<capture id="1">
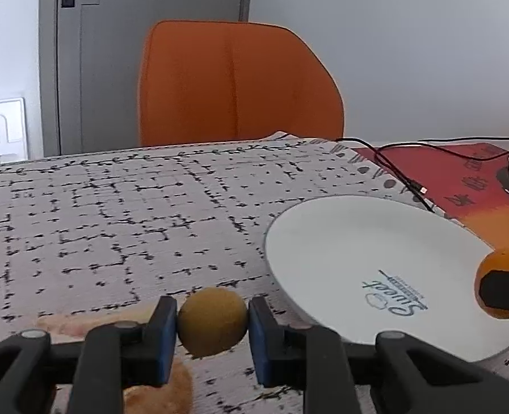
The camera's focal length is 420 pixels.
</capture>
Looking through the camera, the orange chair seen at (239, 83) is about 0.849 m away.
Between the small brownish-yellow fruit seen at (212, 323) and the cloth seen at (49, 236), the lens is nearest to the small brownish-yellow fruit.
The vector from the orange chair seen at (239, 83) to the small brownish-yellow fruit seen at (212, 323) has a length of 0.776 m.
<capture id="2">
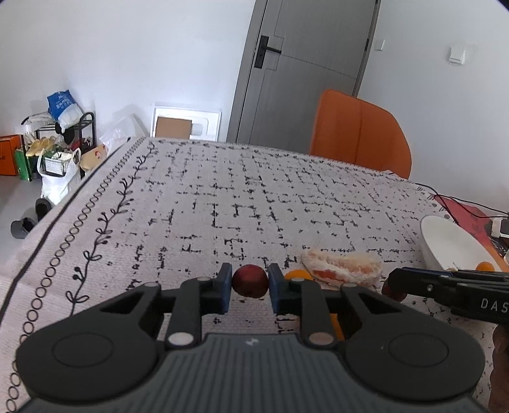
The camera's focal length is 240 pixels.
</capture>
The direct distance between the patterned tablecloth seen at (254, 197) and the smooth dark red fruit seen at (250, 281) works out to 0.177 m.
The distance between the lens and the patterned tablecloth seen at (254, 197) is 0.293 m.
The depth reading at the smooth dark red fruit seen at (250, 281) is 0.123 m.
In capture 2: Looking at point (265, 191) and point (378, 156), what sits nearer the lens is point (265, 191).
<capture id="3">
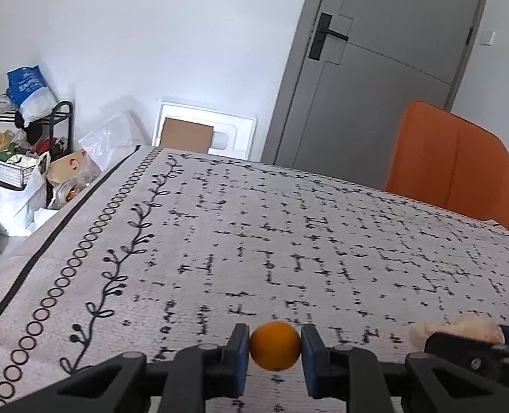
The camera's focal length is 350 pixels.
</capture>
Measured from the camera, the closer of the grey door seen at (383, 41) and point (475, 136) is point (475, 136).
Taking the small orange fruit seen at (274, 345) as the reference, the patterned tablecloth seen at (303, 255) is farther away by 0.164 m.
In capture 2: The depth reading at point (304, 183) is 0.355 m.
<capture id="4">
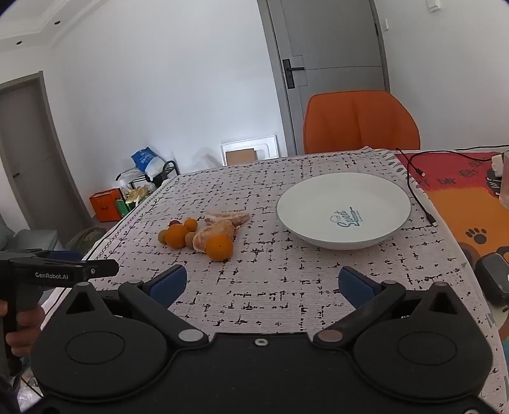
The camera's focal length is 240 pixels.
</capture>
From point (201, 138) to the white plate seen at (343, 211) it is 1.772 m.
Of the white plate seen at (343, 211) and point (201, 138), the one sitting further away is point (201, 138).
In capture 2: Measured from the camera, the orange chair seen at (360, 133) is 0.764 m away.
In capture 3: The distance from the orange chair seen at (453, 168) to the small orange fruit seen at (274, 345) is 0.816 m.
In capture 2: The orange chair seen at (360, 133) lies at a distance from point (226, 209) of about 0.701 m.
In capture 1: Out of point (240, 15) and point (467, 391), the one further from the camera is point (240, 15).
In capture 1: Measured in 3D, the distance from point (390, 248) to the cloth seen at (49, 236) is 0.291 m.
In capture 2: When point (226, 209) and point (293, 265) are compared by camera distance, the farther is point (226, 209).
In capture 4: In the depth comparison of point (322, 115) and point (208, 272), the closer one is point (208, 272).
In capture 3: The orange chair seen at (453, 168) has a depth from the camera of 0.759 m.
